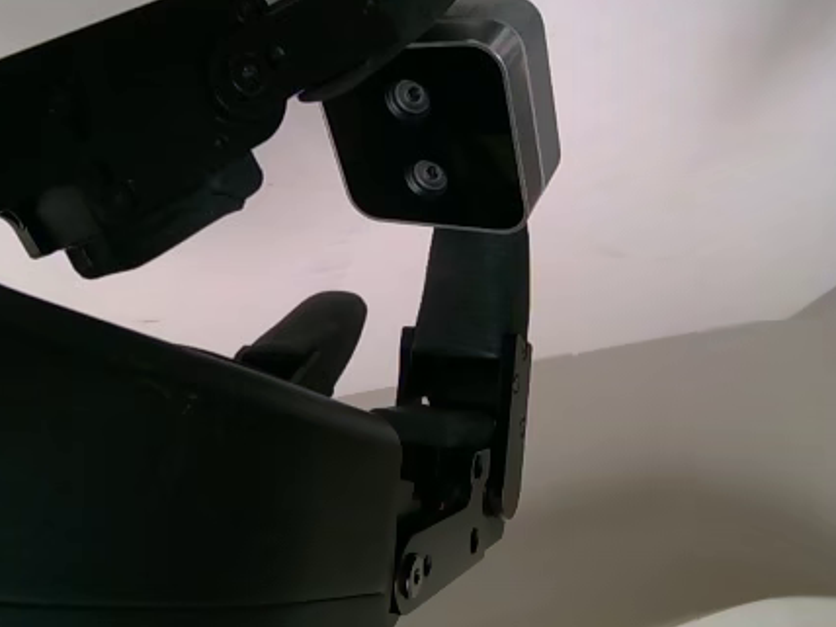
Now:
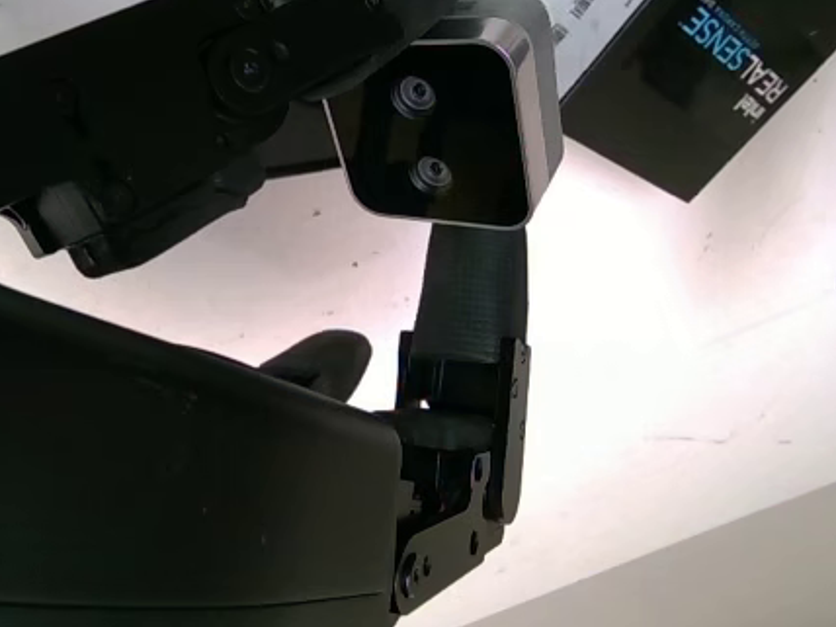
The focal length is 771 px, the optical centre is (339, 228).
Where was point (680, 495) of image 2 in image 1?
[597, 307]
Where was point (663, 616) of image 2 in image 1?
[543, 415]
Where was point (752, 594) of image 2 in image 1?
[622, 410]
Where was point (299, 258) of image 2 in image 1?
out of view
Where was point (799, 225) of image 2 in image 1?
[819, 48]
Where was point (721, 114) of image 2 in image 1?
out of view
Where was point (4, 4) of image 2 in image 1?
out of view
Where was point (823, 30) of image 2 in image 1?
out of view
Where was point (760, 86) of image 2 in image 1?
out of view
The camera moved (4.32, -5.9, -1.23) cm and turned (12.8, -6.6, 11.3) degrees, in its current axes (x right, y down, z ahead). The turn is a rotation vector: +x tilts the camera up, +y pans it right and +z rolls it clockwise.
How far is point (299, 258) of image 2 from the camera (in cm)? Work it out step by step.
Same point in image 1: out of view, so can't triangulate
Depth by eye ≈ 28.8 cm
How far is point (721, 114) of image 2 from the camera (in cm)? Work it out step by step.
Same point in image 1: out of view, so can't triangulate
Depth by eye ≈ 26.0 cm
